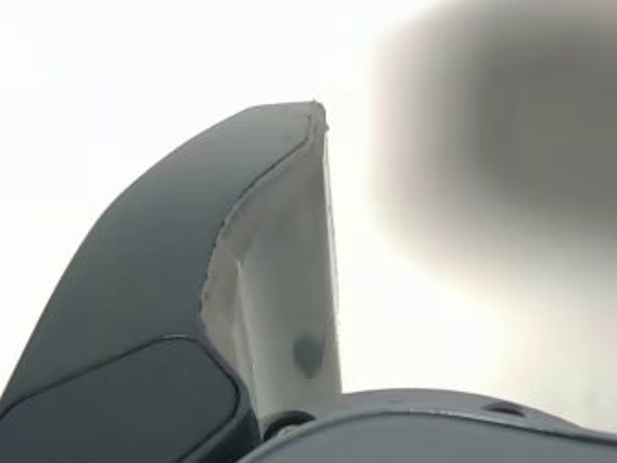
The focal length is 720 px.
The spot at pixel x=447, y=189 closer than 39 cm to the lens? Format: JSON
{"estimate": true}
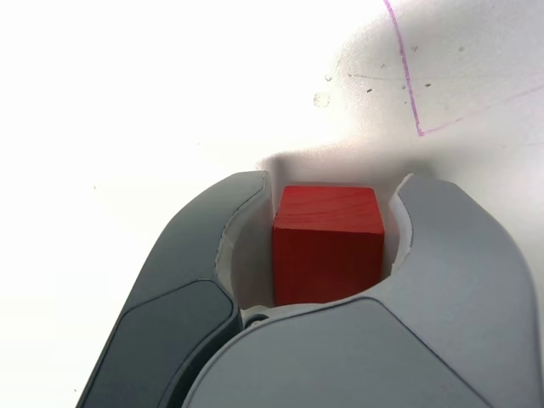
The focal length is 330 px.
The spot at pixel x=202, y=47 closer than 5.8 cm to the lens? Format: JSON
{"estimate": false}
